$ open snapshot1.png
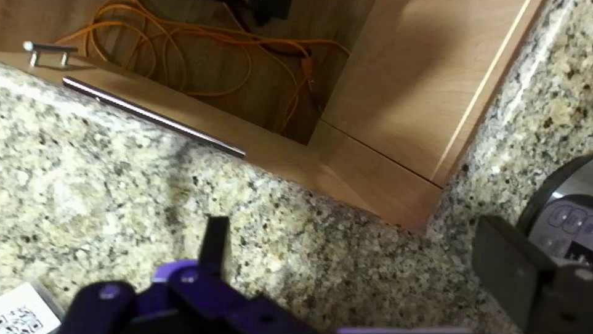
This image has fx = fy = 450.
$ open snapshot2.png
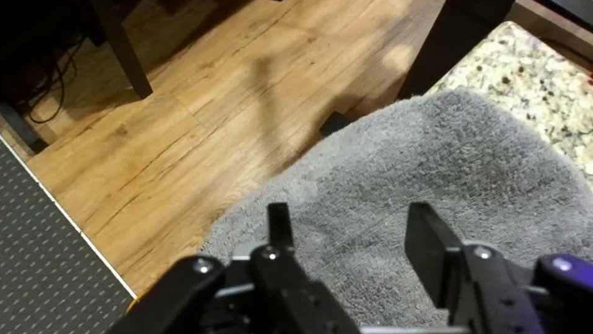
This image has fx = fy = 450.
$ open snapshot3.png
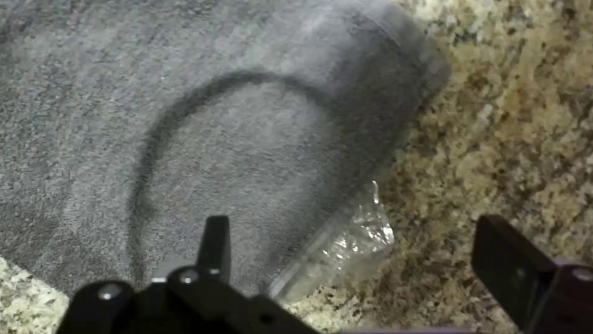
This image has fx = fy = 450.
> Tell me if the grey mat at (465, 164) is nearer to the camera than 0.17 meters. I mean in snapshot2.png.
no
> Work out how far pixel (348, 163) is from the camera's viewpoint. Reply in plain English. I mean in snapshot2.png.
Depth: 0.29 meters.
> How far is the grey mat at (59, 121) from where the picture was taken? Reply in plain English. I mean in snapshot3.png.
I'd say 0.30 meters.
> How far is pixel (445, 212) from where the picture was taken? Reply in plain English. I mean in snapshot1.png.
Roughly 0.48 meters.
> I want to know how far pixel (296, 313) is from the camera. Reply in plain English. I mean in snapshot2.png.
Close to 0.09 meters.
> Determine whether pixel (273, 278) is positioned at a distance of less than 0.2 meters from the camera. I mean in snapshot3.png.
no
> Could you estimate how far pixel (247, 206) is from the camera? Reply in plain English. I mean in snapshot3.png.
That's 0.32 meters.
